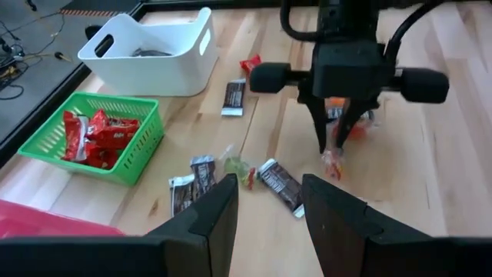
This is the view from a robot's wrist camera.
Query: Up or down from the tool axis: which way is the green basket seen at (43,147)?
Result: down
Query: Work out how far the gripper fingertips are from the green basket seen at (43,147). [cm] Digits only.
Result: 35.9
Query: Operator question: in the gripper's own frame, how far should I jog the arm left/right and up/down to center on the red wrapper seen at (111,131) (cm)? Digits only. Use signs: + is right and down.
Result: [-18.1, 4.0]
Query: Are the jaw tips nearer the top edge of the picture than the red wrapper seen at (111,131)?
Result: no
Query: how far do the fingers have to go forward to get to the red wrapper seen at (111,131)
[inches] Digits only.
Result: 7.7
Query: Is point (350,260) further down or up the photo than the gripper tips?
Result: down
